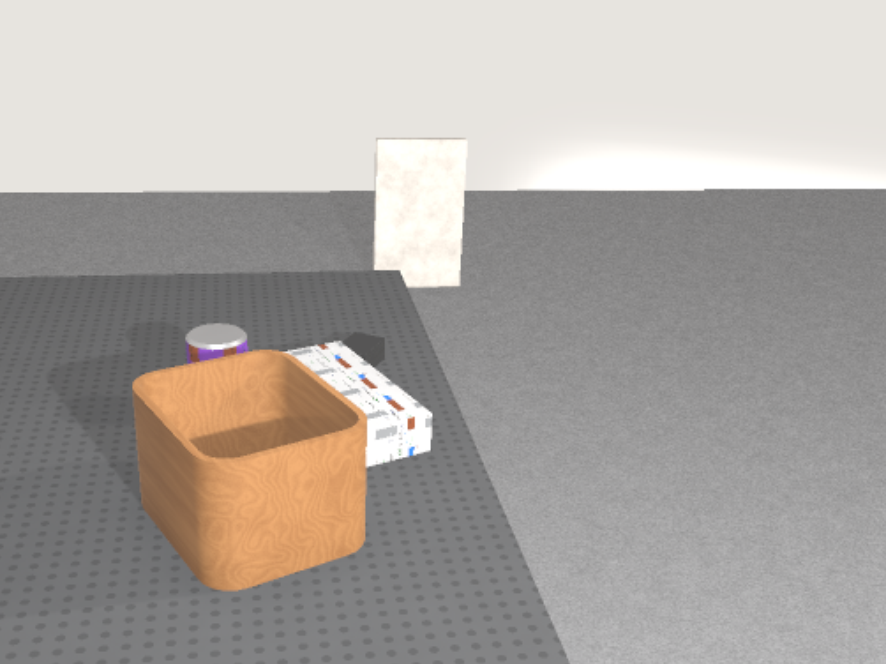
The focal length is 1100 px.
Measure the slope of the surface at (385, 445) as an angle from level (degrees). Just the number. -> 90
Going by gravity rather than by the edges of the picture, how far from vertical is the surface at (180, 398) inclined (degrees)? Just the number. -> 0
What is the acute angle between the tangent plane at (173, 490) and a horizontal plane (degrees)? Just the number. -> 90
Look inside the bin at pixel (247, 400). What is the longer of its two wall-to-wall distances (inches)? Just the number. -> 8.1
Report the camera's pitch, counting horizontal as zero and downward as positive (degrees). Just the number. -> 23
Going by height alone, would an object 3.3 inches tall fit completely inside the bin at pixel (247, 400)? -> yes
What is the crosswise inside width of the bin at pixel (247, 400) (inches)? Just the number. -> 6.5
